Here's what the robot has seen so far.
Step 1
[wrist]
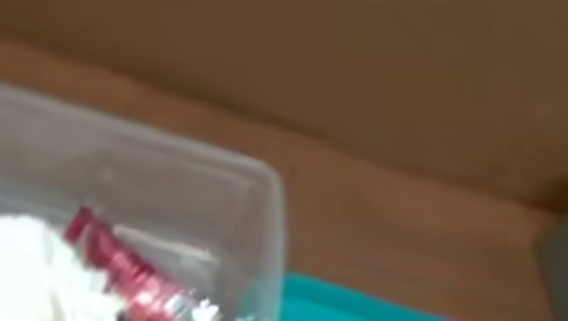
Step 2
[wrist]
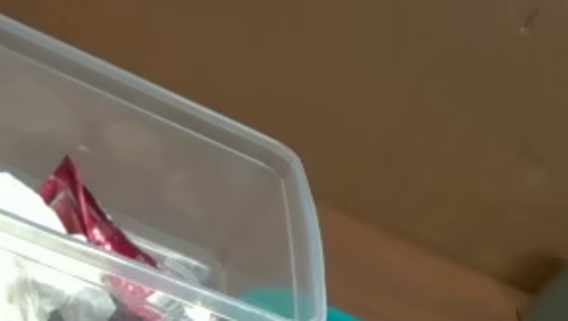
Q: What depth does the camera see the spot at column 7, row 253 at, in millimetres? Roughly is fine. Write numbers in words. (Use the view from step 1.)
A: Four hundred six millimetres.
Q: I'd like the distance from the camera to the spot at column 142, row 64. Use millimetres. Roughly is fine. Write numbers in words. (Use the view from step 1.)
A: Six hundred forty-eight millimetres.
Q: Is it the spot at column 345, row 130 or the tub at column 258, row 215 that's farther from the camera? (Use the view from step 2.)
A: The spot at column 345, row 130.
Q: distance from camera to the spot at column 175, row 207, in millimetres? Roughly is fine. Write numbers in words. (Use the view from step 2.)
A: Four hundred eleven millimetres.
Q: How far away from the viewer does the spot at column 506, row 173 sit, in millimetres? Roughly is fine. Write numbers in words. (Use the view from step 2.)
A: Six hundred thirty-seven millimetres.
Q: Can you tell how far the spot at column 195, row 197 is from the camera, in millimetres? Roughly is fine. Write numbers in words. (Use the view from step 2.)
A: Four hundred eight millimetres.
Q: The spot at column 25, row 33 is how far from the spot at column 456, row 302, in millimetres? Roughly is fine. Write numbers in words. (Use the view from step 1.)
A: Four hundred eighty-six millimetres.
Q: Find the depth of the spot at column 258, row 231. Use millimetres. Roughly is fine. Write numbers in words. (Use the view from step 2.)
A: Three hundred eighty-two millimetres.
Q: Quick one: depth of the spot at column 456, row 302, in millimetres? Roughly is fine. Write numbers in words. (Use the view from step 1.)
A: Five hundred eighty-four millimetres.
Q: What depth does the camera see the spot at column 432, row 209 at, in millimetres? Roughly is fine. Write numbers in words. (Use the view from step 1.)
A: Six hundred seventy-two millimetres.
